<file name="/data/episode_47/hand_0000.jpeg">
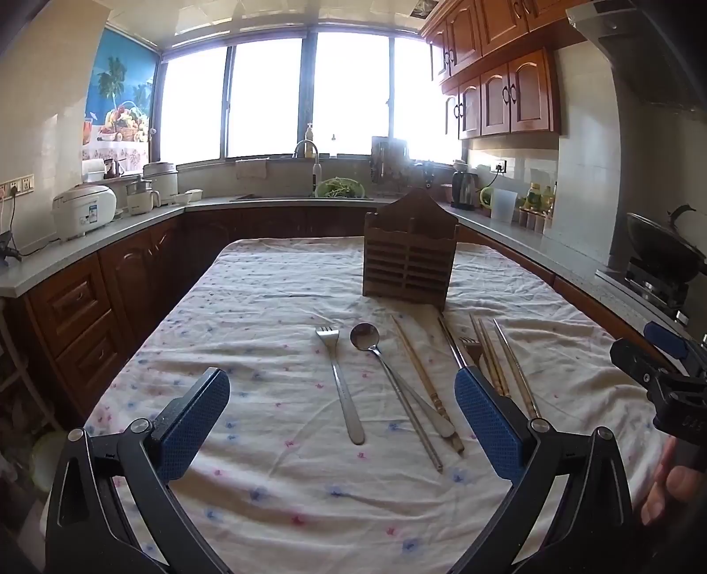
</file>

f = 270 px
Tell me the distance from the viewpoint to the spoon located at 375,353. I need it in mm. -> 317 millimeters
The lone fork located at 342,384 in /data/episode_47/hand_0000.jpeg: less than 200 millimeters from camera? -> no
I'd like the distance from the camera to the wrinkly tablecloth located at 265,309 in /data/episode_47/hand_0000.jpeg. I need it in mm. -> 404 millimeters
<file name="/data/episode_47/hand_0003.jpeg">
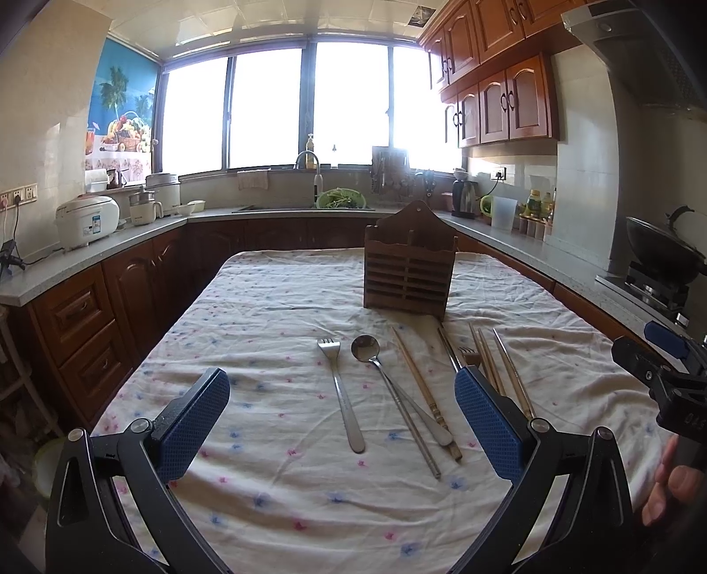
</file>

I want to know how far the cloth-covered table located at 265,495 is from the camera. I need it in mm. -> 158 millimeters
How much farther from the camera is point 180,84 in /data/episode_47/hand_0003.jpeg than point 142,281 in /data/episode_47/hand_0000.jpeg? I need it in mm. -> 596 millimeters
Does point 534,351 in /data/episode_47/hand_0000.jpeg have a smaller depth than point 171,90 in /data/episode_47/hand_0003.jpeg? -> yes
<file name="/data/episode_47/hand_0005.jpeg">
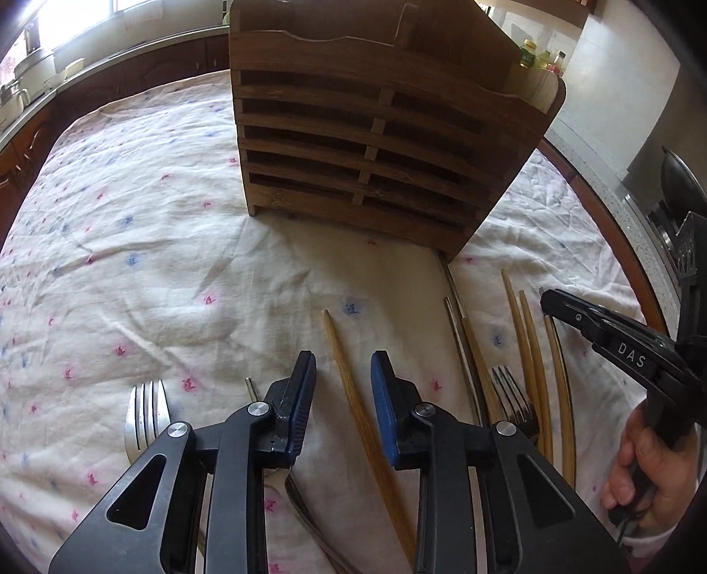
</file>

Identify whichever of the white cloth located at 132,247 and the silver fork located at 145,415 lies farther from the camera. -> the white cloth
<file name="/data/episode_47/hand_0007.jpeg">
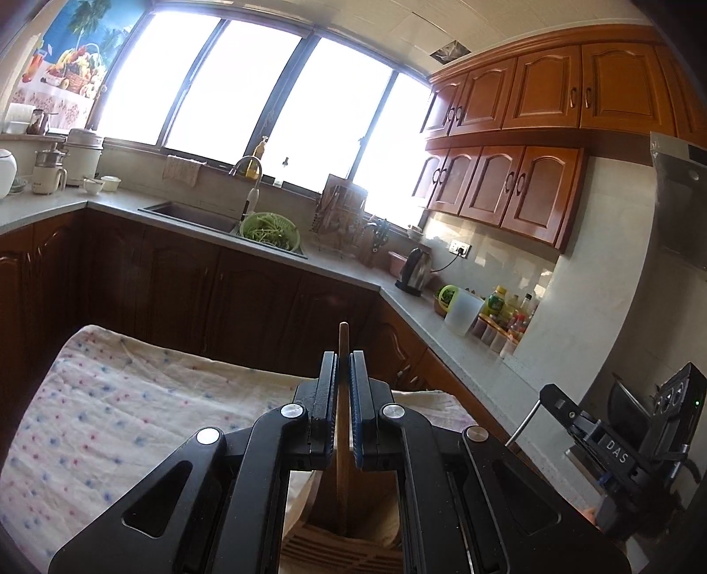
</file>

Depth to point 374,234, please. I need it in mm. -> 1573 millimeters
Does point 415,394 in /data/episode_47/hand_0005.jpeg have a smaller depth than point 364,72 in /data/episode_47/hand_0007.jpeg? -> yes
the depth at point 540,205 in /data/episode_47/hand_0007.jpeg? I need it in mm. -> 805 millimeters
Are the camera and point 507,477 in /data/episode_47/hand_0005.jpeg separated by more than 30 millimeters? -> yes
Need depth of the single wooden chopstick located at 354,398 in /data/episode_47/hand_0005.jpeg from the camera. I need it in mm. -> 121 millimeters
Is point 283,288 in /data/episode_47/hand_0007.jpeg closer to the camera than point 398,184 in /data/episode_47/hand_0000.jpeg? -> yes
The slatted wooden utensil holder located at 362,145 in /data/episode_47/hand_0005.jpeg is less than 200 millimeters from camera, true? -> yes
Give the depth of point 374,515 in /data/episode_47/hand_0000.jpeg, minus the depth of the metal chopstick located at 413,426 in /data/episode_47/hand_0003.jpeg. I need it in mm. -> -91 millimeters
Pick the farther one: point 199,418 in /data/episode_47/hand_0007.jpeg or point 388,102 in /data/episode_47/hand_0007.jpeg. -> point 388,102 in /data/episode_47/hand_0007.jpeg
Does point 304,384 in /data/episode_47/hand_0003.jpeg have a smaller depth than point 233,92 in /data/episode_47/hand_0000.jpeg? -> yes
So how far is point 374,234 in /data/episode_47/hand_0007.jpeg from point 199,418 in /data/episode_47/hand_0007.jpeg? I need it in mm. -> 1418 millimeters
